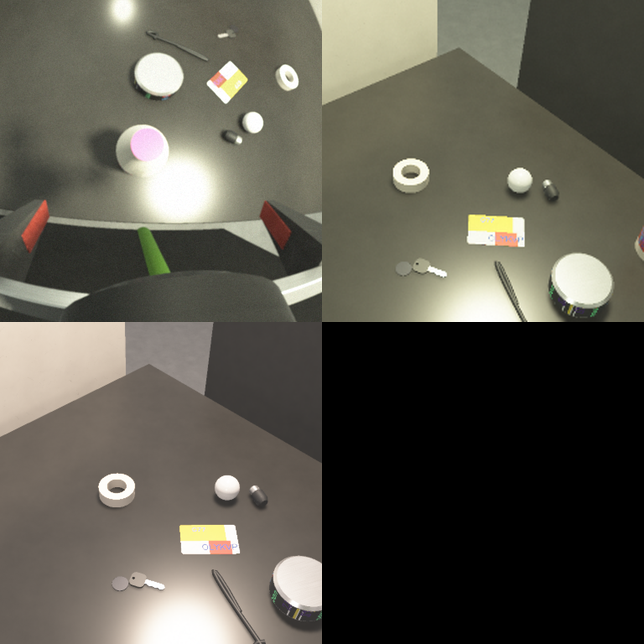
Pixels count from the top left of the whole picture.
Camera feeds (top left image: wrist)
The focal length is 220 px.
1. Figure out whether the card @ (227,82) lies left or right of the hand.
right
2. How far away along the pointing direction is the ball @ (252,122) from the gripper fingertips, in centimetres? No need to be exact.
27 cm
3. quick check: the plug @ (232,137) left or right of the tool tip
right
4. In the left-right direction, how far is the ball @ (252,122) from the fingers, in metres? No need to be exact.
0.20 m to the right
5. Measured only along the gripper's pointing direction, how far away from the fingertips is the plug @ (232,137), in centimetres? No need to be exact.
27 cm
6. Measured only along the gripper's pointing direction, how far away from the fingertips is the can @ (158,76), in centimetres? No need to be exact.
29 cm
